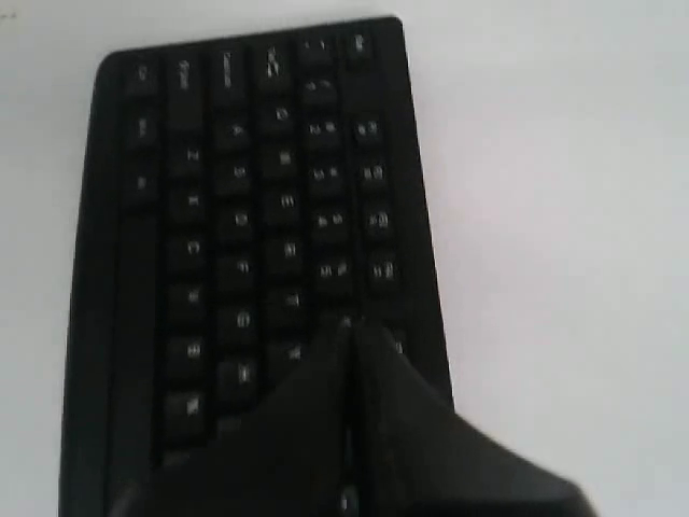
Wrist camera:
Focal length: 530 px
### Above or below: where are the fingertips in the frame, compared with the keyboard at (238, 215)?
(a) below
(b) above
(a)

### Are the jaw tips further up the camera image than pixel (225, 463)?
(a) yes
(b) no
(a)

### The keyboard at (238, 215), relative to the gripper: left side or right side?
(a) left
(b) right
(a)

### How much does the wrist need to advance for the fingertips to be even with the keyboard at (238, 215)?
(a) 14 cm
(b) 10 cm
(b)

